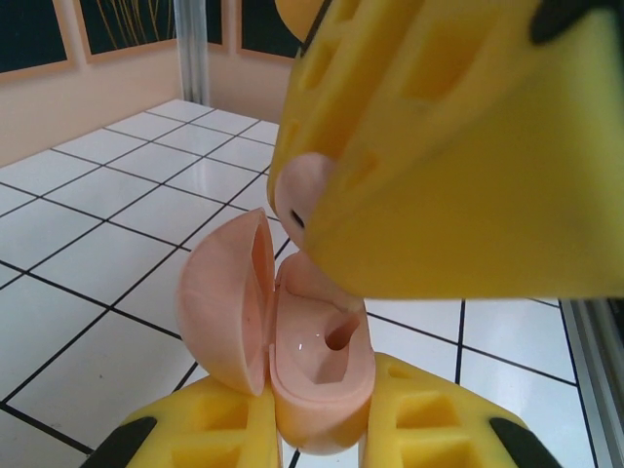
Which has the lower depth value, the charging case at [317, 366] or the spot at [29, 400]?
The charging case at [317, 366]

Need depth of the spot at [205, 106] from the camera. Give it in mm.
Approx. 770 mm

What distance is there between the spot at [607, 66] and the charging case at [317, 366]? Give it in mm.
Approx. 62 mm

